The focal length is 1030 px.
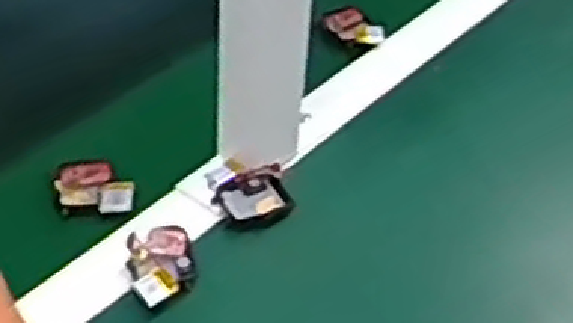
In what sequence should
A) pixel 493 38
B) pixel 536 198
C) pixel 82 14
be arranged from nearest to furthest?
1. pixel 536 198
2. pixel 493 38
3. pixel 82 14

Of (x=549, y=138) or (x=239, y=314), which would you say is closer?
(x=239, y=314)

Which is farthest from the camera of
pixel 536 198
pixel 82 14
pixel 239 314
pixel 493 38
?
pixel 82 14

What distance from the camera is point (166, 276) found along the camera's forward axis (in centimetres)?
59.6

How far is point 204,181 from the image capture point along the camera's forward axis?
26.27 inches

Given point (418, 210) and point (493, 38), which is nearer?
point (418, 210)

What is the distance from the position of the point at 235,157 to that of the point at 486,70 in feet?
0.699

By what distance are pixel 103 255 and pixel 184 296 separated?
5.8 centimetres

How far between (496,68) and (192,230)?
0.898 ft

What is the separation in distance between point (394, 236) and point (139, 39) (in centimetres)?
47.4

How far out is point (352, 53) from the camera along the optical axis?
78.3cm

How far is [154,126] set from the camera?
1.080 meters

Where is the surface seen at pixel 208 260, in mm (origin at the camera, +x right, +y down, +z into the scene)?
(-46, 59, 619)

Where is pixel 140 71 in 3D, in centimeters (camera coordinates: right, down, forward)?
(-14.6, -9.1, 104.7)

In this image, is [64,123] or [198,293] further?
[64,123]

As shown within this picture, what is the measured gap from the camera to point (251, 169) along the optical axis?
2.192 ft

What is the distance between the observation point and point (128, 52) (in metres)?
1.035

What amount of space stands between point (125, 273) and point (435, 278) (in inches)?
7.13

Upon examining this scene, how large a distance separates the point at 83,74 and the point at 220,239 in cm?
47.3

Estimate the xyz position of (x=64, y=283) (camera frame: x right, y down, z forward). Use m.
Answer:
(-0.130, 0.071, 0.617)

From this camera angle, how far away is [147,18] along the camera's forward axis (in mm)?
1006

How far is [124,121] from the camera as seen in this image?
1.082 meters

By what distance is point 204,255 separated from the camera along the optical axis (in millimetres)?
622
